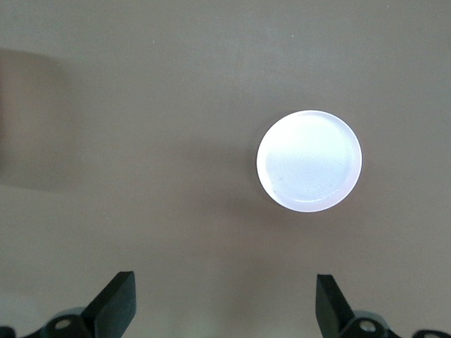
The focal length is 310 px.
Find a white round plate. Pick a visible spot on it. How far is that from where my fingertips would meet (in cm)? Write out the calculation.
Where the fingertips would meet: at (228, 281), depth ~ 16.4 cm
White round plate: at (309, 160), depth ~ 56.5 cm
Forward = object depth - fingertip depth = 56.5 - 16.4 = 40.1 cm
Right of the fingertips ~ 12.1 cm
Down from the fingertips ~ -7.6 cm
Distance = sqrt(forward**2 + right**2 + down**2) = sqrt(40.1**2 + 12.1**2 + (-7.6)**2) = 42.6 cm
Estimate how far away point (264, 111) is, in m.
0.553
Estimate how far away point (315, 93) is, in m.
0.541
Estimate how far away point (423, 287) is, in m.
0.610
